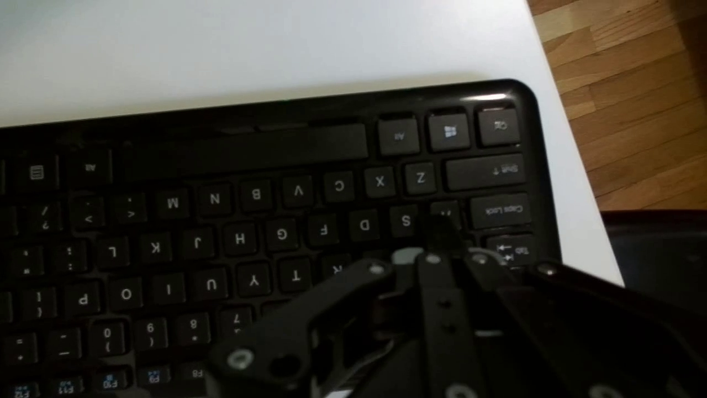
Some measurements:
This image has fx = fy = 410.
<question>How far into the scene is pixel x=301, y=319, counting from the camera? Report lengths in millimetres. Tell me briefly.</question>
<answer>98 millimeters, roughly.</answer>
<question>How far off is pixel x=266, y=371 from whoever took this picture? Report lengths in millimetres. Tell me briefly.</question>
<answer>Approximately 84 millimeters.</answer>
<question>Taking depth into account, what's the distance between pixel x=427, y=173 and pixel x=266, y=371? Report lengths in millimetres. Tell me briefly.</question>
<answer>Roughly 125 millimeters in a straight line.</answer>
